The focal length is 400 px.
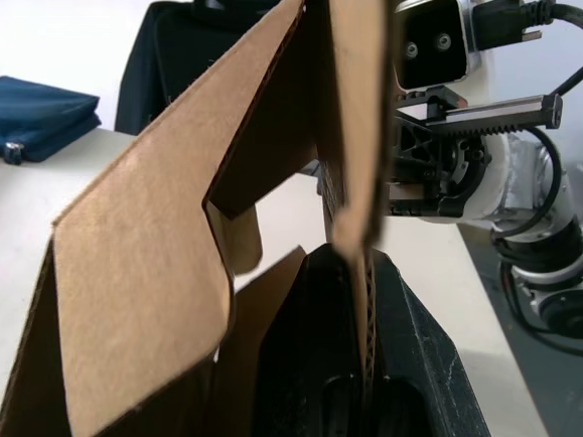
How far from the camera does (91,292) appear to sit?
65 millimetres

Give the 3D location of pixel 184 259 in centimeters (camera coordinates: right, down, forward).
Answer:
(-1.6, 0.6, 6.1)

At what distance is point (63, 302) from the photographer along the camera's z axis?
0.067m

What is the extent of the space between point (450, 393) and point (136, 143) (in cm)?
6.7

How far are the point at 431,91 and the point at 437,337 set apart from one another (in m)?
0.148

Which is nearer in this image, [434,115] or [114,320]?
[114,320]

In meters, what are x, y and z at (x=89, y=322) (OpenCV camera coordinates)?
(-0.032, 0.017, 0.064)

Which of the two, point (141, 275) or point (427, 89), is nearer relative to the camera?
point (141, 275)

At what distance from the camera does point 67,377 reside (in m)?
0.062

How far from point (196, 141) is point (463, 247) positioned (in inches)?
21.98

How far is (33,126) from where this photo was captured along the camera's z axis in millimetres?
522

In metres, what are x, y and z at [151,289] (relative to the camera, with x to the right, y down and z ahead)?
(-0.021, 0.011, 0.061)

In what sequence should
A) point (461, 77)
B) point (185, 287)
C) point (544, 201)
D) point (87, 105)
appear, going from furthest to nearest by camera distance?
point (87, 105) > point (544, 201) > point (461, 77) > point (185, 287)

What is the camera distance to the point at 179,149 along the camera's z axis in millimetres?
65

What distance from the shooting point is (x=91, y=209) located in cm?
7.1

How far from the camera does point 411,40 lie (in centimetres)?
17.9

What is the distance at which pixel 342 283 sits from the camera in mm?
73

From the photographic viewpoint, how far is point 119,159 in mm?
73

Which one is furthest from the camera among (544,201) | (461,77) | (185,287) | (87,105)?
(87,105)

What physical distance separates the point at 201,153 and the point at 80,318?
0.033 metres

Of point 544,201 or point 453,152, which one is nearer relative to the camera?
point 453,152

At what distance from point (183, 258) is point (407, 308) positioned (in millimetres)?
39
